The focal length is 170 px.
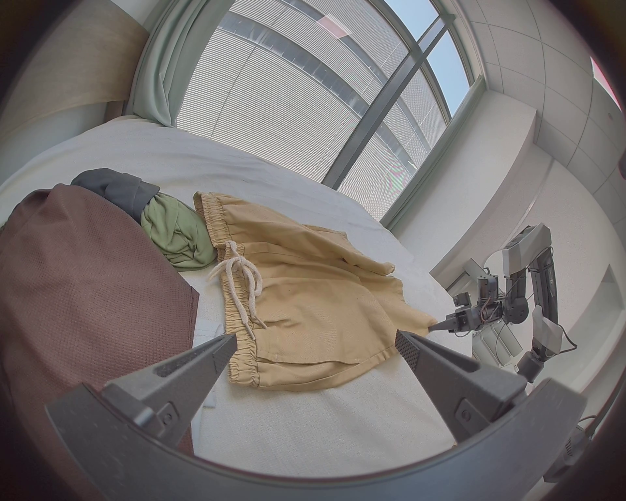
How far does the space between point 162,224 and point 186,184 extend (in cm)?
19.5

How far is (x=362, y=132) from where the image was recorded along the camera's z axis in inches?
47.51

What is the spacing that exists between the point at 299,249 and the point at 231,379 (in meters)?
0.208

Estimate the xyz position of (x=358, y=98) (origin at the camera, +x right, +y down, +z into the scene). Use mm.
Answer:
(380, -1256, 1061)

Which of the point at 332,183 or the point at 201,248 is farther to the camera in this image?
the point at 332,183

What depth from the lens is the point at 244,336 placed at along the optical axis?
0.530 ft

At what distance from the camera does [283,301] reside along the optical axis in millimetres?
236

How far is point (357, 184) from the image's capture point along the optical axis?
5.143 ft

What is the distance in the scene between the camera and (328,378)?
0.171 metres

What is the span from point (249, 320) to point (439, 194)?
2260 millimetres

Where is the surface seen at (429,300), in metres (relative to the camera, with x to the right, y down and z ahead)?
(0.476, 0.199, 0.585)

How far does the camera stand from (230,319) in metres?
0.167

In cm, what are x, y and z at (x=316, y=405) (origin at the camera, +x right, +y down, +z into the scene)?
(0.5, 17.1, 14.6)

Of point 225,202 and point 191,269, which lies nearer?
point 191,269

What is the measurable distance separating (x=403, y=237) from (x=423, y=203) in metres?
0.494

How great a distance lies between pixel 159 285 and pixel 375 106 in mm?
1726

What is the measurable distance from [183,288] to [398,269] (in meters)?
0.703

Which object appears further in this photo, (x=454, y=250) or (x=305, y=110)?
(x=454, y=250)

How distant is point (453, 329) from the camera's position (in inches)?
11.52

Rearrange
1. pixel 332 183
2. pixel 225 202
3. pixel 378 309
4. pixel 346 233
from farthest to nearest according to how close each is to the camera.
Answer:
pixel 332 183
pixel 346 233
pixel 378 309
pixel 225 202

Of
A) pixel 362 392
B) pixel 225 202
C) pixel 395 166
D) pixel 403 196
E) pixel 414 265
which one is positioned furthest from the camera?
pixel 403 196

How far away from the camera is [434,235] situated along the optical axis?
169.3 cm

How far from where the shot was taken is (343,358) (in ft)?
0.668
